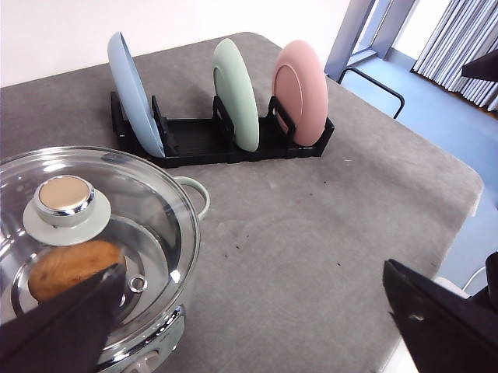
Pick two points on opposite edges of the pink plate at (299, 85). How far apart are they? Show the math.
Physical size ≈ 19.1 cm
Edges: (299, 40), (299, 144)
Size in pixels = 144 - 40 = 104 px
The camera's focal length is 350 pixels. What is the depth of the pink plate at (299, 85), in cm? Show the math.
Distance from the camera = focal length × physical size / size in pixels = 350 × 19.1 / 104 = 64.3 cm
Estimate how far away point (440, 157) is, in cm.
88.3
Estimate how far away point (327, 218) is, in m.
0.64
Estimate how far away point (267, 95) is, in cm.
88.6
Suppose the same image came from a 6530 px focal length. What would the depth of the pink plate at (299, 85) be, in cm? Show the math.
Distance from the camera = focal length × physical size / size in pixels = 6530 × 19.1 / 104 = 1199.3 cm
